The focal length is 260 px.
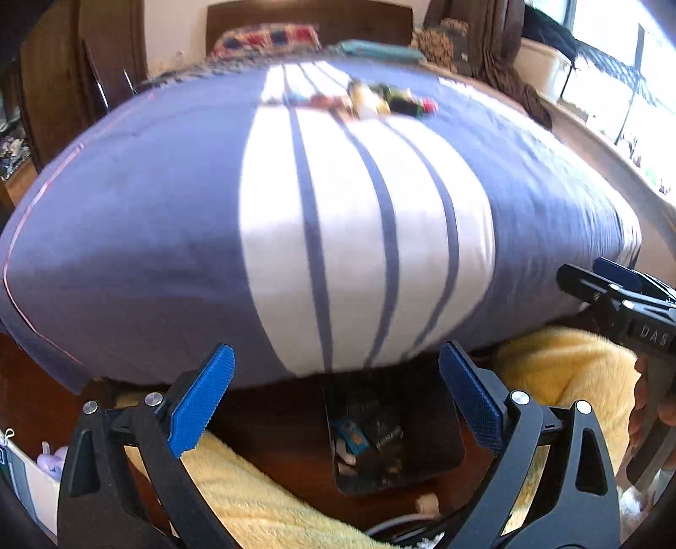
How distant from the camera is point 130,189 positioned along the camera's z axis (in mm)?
174

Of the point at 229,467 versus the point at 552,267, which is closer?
the point at 552,267

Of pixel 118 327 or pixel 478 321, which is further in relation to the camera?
pixel 478 321

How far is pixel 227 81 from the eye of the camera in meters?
0.50

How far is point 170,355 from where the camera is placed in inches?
7.54

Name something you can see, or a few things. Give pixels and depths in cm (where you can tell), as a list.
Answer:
- wide bed [338, 220]: 17.1 cm
- dark wooden floor [275, 426]: 45.0 cm
- dark rectangular plastic trash bin [444, 435]

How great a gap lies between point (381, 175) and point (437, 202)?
48mm

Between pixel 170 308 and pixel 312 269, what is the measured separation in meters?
0.11

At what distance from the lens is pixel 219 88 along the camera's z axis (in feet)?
1.43

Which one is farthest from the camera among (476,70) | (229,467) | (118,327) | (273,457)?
(476,70)

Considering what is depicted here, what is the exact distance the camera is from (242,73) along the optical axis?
1.958 ft

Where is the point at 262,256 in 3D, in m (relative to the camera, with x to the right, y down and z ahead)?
(-0.050, -0.010, 0.165)

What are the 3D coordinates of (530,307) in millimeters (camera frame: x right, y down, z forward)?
(243, 44, 263)

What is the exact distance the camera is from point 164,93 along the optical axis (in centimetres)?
48.4

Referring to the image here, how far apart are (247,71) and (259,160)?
728mm

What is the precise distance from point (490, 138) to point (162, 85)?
1.12 metres

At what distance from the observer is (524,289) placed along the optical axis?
0.23 metres

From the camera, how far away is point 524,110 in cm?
83.8
